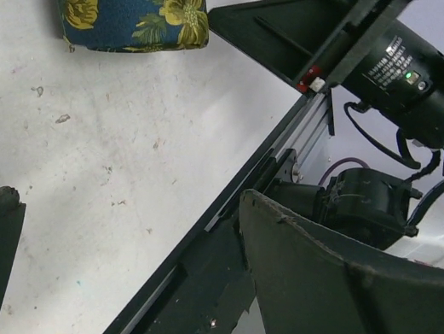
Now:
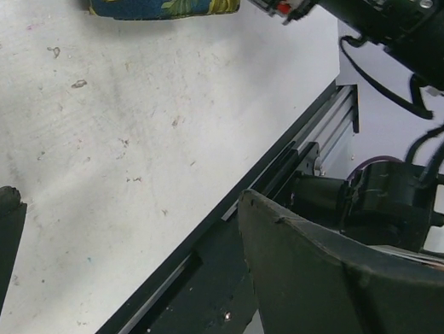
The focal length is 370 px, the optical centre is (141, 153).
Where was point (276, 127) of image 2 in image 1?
[254, 138]
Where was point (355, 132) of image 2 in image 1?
[331, 135]
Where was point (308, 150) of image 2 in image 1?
[285, 158]
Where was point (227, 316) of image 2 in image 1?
[212, 323]
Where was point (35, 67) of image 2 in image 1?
[20, 108]
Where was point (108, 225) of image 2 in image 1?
[95, 249]
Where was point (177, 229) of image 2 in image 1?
[162, 245]
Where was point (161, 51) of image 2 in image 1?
[140, 79]
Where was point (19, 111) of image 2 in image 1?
[6, 151]
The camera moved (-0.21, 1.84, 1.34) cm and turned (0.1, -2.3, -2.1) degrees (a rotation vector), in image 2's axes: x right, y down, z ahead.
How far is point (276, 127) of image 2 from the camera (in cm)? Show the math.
Match in image 1: (254, 138)
Lens distortion: small
Without the rotation = (254, 138) rotated by (-0.1, 2.3, 2.1) degrees = (271, 143)
Shift in y = 143 - 127 = 16 px
Pixels from centre = 143 - 153 = -10 px
Depth = (focal length * move down - pixels from centre * move ahead) / shift = (370 * 1.84 - (-10) * 1.34) / 16 = (680.8 - (-13.4)) / 16 = 694.2 / 16 = 43.4 cm
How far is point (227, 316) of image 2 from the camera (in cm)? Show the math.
Match in image 1: (212, 323)
Lens distortion: small
Without the rotation = (212, 323) rotated by (-0.1, 2.3, 2.1) degrees = (221, 328)
Shift in y = 328 - 316 = 12 px
Pixels from centre = 328 - 153 = 175 px
Depth = (focal length * move down - pixels from centre * move ahead) / shift = (370 * 1.84 - 175 * 1.34) / 12 = (680.8 - 234.5) / 12 = 446.3 / 12 = 37.2 cm
